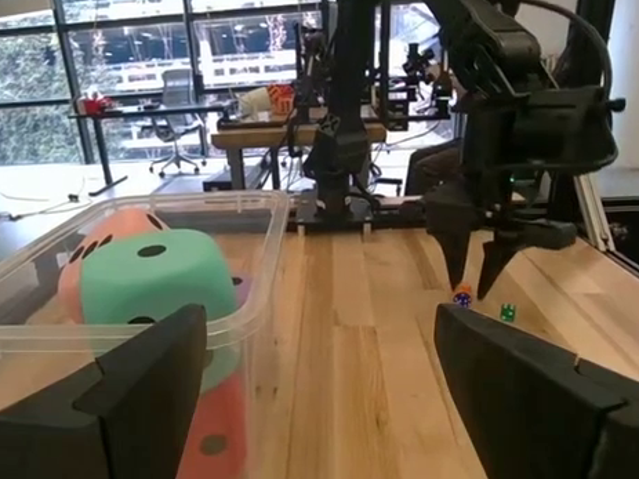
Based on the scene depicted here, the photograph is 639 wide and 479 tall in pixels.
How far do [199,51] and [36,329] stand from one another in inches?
167.38

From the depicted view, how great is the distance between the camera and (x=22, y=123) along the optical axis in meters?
4.226

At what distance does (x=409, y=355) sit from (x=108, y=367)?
389mm

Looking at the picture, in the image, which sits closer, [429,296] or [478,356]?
[478,356]

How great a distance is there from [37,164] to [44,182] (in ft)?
0.987

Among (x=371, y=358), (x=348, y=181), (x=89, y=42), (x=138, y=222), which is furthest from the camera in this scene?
(x=89, y=42)

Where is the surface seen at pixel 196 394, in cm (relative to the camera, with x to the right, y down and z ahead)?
(-2.7, 3.4, 9.5)

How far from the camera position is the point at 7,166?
4359 millimetres

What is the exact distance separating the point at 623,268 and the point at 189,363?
64.0cm

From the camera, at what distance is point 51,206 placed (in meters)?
3.825

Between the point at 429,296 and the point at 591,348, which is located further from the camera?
the point at 429,296

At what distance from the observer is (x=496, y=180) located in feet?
1.519

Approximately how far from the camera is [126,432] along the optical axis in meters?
0.061

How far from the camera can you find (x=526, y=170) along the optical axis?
450 mm

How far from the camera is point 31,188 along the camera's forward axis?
13.417ft

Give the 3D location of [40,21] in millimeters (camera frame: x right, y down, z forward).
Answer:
(-2562, -2006, 3908)

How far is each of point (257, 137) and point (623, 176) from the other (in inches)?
126.70

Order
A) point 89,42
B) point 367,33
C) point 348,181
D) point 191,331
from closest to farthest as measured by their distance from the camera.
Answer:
point 191,331
point 367,33
point 348,181
point 89,42

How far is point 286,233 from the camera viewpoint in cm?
74.9

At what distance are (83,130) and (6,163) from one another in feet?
3.134

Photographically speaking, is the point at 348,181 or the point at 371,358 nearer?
the point at 371,358

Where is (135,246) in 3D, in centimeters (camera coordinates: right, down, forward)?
(-10.9, 0.4, 25.7)

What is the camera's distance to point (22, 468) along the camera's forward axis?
1.57 inches
